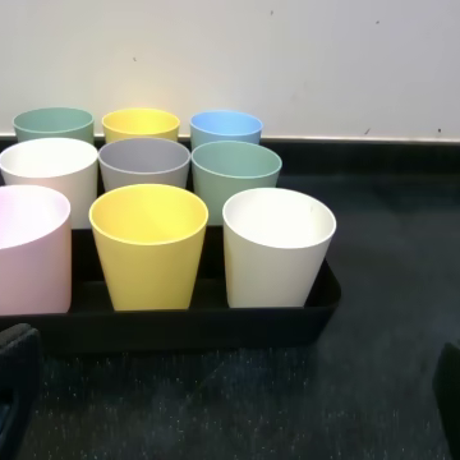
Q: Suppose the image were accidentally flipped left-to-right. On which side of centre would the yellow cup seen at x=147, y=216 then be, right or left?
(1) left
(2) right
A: (2)
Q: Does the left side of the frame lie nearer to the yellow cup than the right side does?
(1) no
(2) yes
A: (2)
